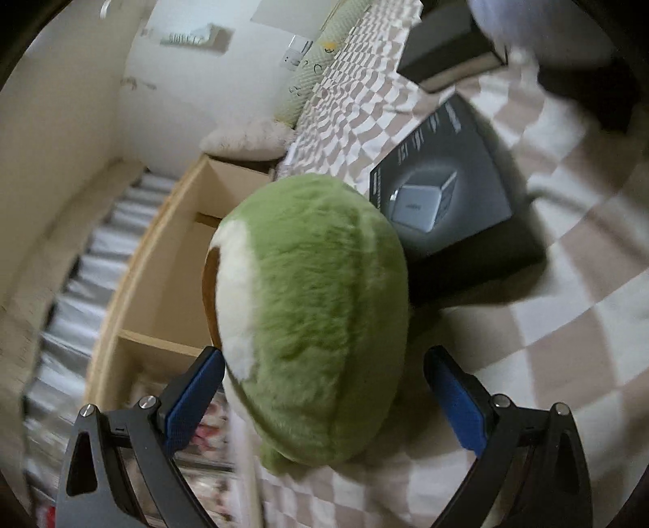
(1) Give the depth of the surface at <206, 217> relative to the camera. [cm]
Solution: 92.2
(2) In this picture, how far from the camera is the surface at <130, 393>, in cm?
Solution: 32.8
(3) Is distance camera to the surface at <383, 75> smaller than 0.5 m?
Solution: Yes.
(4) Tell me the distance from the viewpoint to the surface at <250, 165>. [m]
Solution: 0.850
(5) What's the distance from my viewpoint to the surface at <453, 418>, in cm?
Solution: 7.3
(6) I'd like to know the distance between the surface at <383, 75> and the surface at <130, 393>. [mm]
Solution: 698
